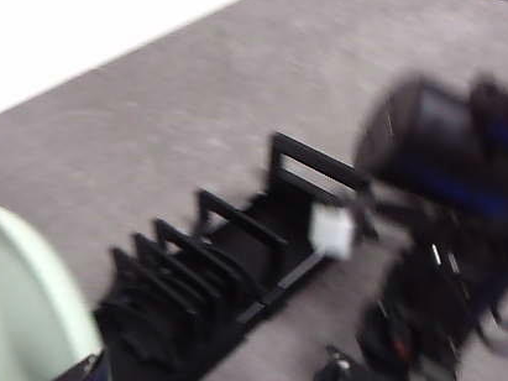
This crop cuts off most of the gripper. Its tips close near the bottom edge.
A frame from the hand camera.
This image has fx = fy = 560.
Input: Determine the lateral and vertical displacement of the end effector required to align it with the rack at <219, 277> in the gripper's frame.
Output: 0.3 centimetres to the right / 10.5 centimetres down.
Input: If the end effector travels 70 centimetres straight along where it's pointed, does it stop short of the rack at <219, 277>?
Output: No.
